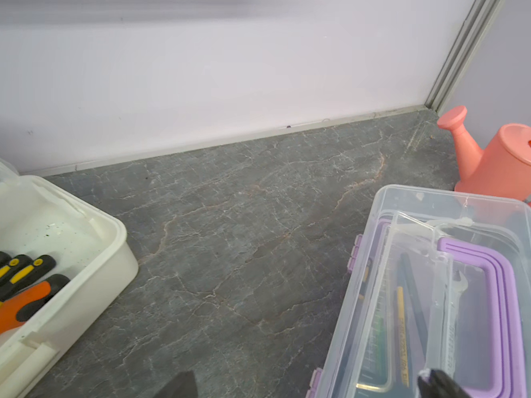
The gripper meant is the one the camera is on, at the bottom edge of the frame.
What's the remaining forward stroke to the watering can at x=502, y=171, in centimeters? 33.5 centimeters along the approach axis.
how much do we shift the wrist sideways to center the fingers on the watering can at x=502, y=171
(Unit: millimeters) About 297 millimeters right.
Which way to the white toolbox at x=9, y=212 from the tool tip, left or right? Looks like left.
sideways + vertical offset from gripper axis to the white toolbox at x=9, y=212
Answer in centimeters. Go 32.6 centimeters left and 2.6 centimeters down.
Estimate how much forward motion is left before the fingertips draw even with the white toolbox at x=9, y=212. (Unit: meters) Roughly 0.213 meters ahead of the tips.
